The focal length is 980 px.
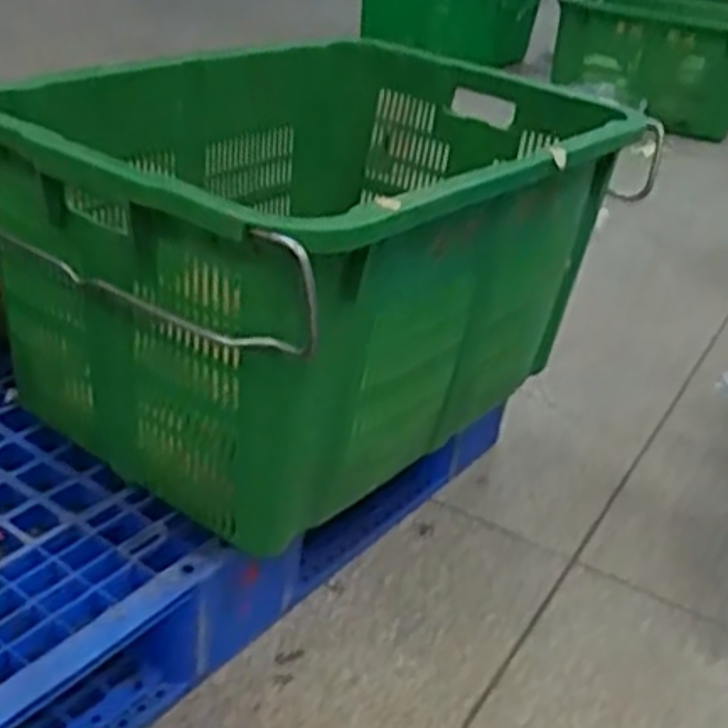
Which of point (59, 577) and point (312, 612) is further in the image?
point (312, 612)

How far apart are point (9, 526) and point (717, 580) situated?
0.851m

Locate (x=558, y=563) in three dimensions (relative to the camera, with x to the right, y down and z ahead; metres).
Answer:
(0.245, 0.252, 1.239)

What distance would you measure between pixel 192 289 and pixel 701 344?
1.300 m

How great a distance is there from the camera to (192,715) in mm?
957

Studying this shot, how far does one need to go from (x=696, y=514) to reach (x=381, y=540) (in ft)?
1.490

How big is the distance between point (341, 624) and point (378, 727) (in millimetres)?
148

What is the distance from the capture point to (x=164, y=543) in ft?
3.113

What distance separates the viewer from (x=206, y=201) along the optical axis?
80.1 centimetres

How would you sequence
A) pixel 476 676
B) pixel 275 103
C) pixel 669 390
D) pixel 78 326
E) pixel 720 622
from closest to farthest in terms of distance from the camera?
pixel 78 326 → pixel 476 676 → pixel 720 622 → pixel 275 103 → pixel 669 390

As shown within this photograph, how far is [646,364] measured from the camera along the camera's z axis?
1791 millimetres

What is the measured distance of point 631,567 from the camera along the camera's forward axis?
4.090 feet

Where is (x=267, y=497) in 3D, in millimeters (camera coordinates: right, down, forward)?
(-91, 125, 908)

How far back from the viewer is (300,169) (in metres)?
1.385

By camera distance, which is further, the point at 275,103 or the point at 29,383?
the point at 275,103

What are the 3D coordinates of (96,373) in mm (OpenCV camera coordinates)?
(-271, 9, 979)

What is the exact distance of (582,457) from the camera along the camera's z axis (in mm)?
1458

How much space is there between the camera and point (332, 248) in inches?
29.84

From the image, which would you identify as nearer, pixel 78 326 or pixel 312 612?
pixel 78 326

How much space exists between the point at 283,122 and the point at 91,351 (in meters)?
0.507

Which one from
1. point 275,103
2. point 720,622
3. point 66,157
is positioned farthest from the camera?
point 275,103

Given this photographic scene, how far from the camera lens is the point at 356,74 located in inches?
51.67

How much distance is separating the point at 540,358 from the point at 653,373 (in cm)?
57.5
